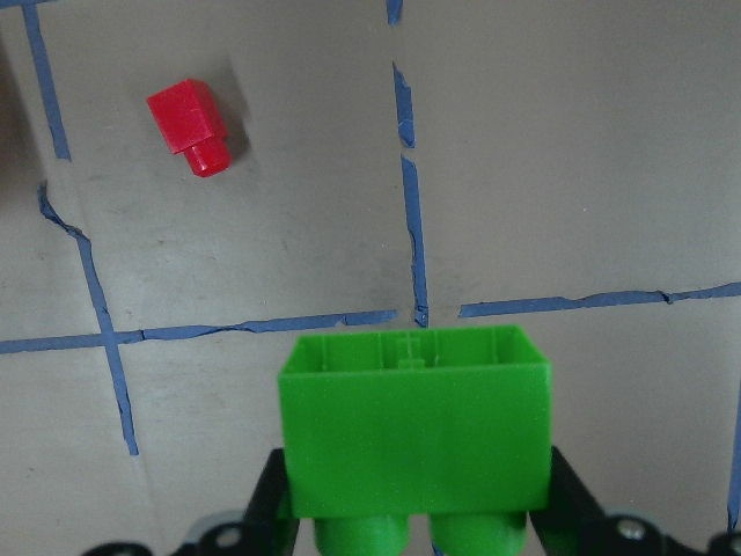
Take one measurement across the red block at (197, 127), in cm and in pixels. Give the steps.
True span ≈ 3.7 cm
Edge pixels: (166, 142), (220, 118)
Span in the image = √((220 − 166)² + (142 − 118)²) = 59 px
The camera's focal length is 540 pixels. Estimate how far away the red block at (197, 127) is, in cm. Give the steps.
Depth = focal length × true span ÷ span in the image = 540 × 3.7 ÷ 59 = 33.9 cm
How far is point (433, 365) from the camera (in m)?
0.148
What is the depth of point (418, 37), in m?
0.343
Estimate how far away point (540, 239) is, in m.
0.375
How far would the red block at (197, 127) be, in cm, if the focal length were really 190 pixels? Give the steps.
Depth = focal length × true span ÷ span in the image = 190 × 3.7 ÷ 59 = 11.9 cm
